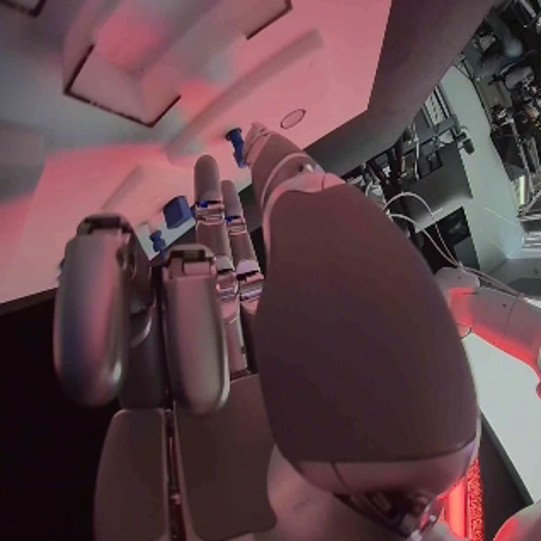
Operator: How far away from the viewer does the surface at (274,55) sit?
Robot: 98 millimeters
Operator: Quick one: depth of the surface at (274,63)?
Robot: 101 millimeters
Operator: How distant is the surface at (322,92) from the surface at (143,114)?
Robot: 135 millimeters
